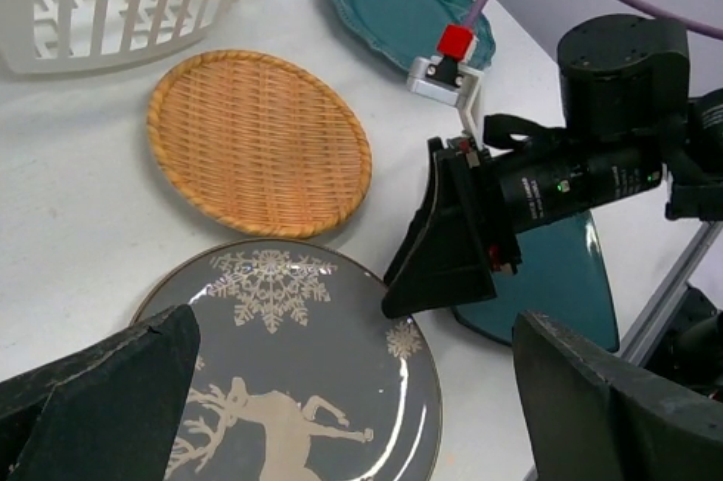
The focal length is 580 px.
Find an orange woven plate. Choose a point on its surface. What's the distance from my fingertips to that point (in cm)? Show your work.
Where the fingertips would meet: pixel (351, 321), depth ~ 14.9 cm
Orange woven plate: pixel (263, 148), depth ~ 46.5 cm
Forward = object depth - fingertip depth = 46.5 - 14.9 = 31.6 cm
Right of the fingertips ~ -8.2 cm
Down from the fingertips ~ -10.3 cm
Distance = sqrt(forward**2 + right**2 + down**2) = sqrt(31.6**2 + (-8.2)**2 + (-10.3)**2) = 34.2 cm
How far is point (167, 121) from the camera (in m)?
0.42
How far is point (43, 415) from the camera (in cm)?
8.3
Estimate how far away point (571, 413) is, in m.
0.10
